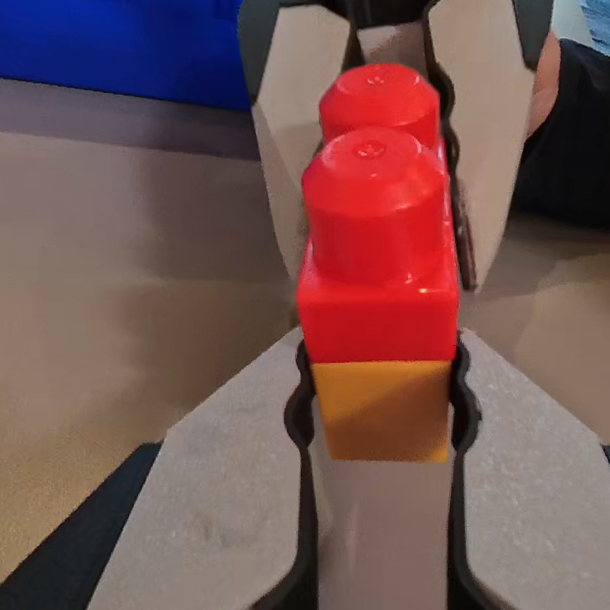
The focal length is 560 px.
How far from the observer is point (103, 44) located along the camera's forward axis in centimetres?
32.0

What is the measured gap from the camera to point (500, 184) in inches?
5.63

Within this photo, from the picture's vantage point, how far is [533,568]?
0.212 ft

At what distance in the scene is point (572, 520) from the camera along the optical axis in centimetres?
7.1

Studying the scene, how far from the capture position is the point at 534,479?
0.079 m

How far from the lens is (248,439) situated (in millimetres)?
95

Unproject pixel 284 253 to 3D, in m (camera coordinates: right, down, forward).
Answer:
(-0.004, -0.012, 0.154)

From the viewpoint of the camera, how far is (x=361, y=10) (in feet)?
0.658

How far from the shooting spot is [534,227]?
33.8cm

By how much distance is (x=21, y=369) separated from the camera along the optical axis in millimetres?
219

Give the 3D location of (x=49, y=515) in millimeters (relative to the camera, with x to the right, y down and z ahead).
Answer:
(-80, 69, 184)

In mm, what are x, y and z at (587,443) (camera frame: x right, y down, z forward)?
(47, 23, 85)
